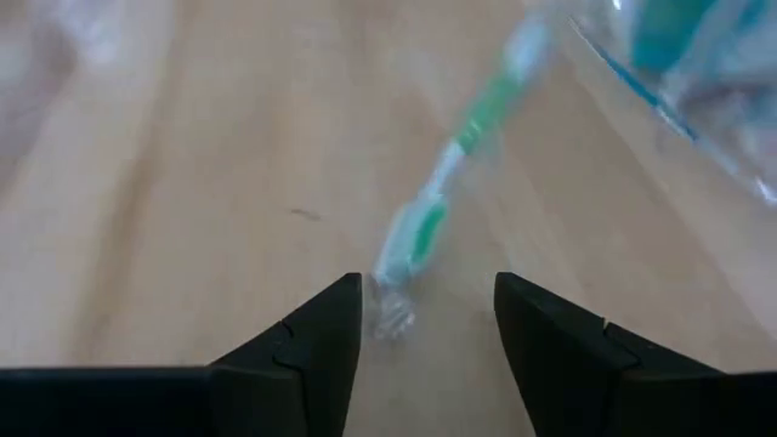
How far left/right, up/down and in/out from the fingertips is the plastic-wrapped toothbrush at (419, 219)? Use cm. Round it. Write numbers in words. Answer: Left zero centimetres; up one centimetre; forward four centimetres.
